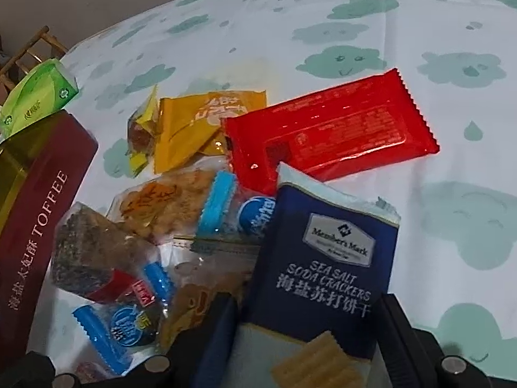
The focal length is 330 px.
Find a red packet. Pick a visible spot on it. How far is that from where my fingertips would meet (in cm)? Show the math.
Where the fingertips would meet: at (306, 303), depth ≈ 12.9 cm
Red packet: at (363, 124), depth ≈ 17.2 cm
Ahead = object depth - fingertip depth = 17.2 - 12.9 = 4.3 cm
Right of the fingertips ≈ 3.1 cm
Down from the fingertips ≈ -8.3 cm
Straight-line distance = √(ahead² + right² + down²) = √(4.3² + 3.1² + (-8.3)²) = 9.8 cm
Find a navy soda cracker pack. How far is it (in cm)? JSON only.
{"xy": [303, 352], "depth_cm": 10.6}
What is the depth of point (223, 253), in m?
0.146
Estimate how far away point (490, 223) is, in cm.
14.2
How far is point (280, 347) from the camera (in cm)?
10.6
